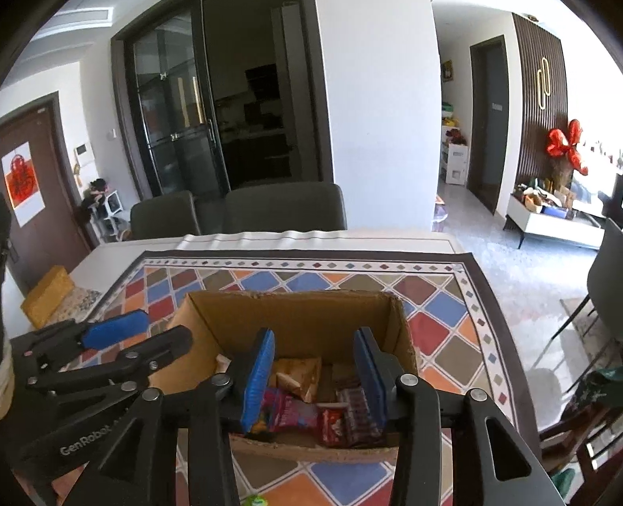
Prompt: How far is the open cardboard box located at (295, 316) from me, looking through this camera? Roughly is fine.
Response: 0.25 metres.

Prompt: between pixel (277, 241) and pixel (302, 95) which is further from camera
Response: Pixel (302, 95).

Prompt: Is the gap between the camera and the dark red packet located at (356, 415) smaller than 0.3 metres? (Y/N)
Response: Y.

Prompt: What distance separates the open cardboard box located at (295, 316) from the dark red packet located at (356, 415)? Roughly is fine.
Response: 0.14 metres.

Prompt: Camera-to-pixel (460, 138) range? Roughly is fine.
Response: 2.70 metres.

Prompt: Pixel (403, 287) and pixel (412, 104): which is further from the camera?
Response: Pixel (412, 104).

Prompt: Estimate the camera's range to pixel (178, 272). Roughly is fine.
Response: 0.56 metres.

